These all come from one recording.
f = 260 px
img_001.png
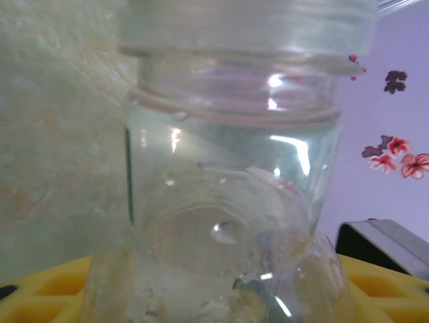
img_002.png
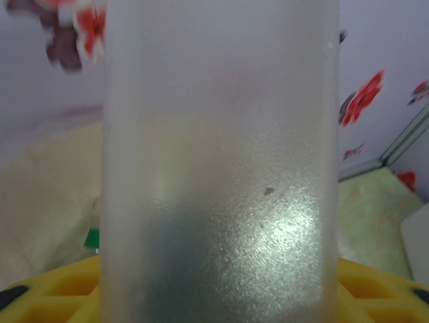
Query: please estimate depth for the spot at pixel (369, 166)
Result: 0.713 meters.
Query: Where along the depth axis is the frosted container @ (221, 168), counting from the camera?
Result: 0.059 meters.
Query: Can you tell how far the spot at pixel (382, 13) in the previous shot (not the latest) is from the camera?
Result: 0.630 meters.
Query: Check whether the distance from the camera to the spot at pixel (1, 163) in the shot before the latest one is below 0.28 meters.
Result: Yep.
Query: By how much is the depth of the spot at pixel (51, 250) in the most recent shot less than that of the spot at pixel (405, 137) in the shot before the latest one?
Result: 0.330 meters.
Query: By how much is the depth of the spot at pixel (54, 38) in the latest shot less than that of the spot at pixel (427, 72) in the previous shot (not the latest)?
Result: 0.369 meters.
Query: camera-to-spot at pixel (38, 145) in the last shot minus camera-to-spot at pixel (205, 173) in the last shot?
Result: 0.142 meters.
